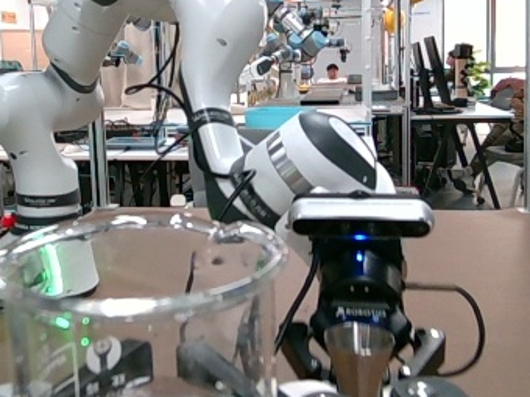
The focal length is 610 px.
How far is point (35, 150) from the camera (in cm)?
98.8
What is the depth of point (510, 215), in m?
1.464
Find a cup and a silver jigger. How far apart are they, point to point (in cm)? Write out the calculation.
Cup: pixel (145, 386), depth ≈ 9.5 cm
Silver jigger: pixel (359, 347), depth ≈ 43.8 cm
Difference across the image ≈ 16.9 cm
Depth difference = 43.8 - 9.5 = 34.3 cm
Straight-line distance = √(difference across the image² + depth difference²) = √(16.9² + 34.3²) = 38.2 cm
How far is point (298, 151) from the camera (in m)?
0.606
